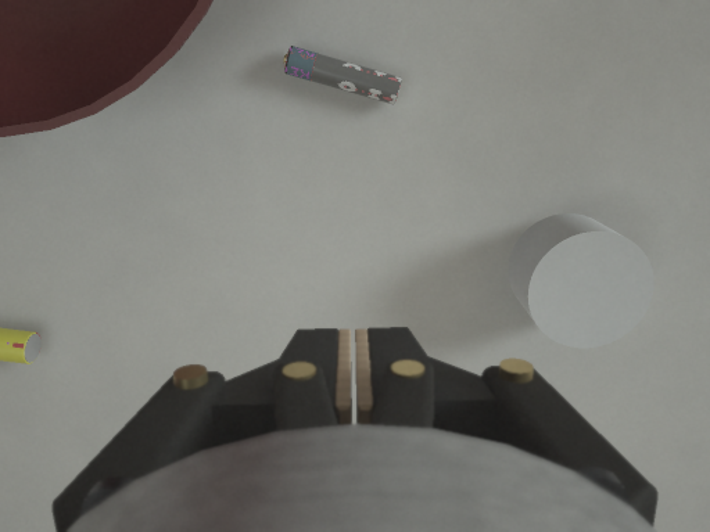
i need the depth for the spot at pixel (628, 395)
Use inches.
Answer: 10.3 inches
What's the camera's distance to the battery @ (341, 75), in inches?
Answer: 8.3 inches
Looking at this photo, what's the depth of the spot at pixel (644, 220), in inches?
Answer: 9.3 inches
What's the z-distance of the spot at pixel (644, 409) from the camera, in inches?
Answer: 10.3 inches
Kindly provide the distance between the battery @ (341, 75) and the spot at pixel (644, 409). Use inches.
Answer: 8.0 inches
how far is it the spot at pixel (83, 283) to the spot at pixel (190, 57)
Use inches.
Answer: 4.3 inches
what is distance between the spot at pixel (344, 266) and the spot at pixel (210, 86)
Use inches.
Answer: 3.6 inches
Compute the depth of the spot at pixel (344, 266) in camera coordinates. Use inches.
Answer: 9.6 inches
